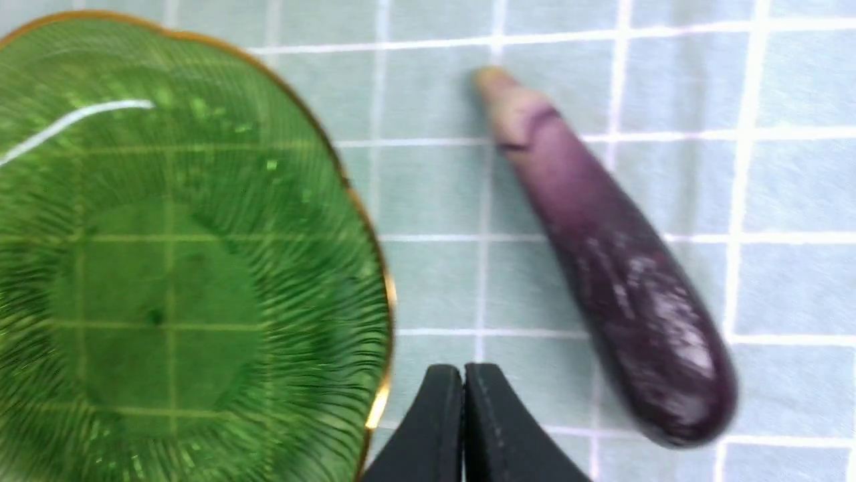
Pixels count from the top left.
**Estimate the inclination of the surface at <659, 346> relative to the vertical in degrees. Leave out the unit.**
84

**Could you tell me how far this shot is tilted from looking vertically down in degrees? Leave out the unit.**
13

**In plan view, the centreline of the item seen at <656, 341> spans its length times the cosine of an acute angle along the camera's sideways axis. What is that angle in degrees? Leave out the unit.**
63

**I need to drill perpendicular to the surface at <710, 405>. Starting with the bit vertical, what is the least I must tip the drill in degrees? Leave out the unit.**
20

